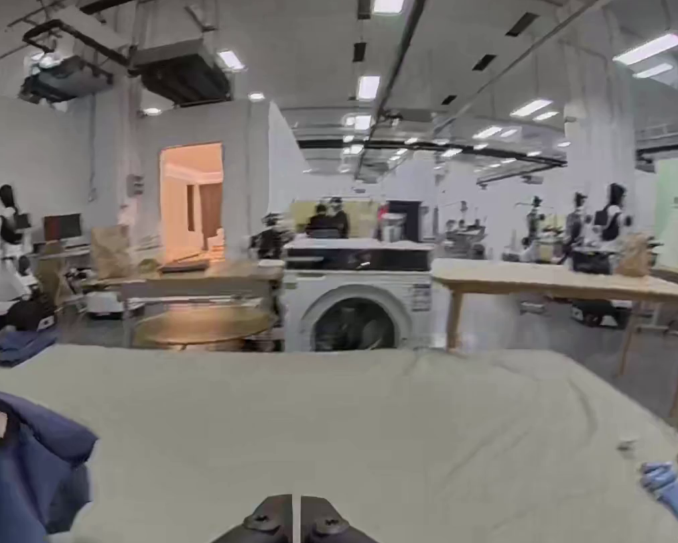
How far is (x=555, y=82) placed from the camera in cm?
612.6

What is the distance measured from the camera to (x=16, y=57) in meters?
3.76

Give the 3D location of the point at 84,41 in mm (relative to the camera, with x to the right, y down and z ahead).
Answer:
(-2988, -3026, 3516)

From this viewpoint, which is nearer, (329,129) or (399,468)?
(399,468)

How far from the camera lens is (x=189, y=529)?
0.36 meters

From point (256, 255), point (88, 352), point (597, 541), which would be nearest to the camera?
point (597, 541)

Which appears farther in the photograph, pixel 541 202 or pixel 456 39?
pixel 456 39

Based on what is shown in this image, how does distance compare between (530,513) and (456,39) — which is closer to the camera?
(530,513)

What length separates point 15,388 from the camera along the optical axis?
0.67 metres

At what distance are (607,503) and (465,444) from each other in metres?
0.26

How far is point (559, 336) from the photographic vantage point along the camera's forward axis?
3.26 m

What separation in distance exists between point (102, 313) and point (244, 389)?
11.592ft

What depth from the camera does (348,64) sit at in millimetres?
8088

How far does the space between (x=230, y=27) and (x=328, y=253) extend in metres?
7.26

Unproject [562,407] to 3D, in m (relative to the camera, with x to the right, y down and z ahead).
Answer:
(0.496, 0.272, 0.709)

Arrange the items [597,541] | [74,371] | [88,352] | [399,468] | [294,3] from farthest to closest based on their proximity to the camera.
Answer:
[294,3], [88,352], [74,371], [399,468], [597,541]

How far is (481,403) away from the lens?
74.0cm

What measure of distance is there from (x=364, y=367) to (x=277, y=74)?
8.66 m

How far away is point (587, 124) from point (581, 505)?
674.4 centimetres

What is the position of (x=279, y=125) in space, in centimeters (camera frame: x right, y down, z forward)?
(-104.2, -271.9, 673.0)

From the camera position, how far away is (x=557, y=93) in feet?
20.00

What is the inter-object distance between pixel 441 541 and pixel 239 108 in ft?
21.68

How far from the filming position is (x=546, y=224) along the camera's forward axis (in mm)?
5931
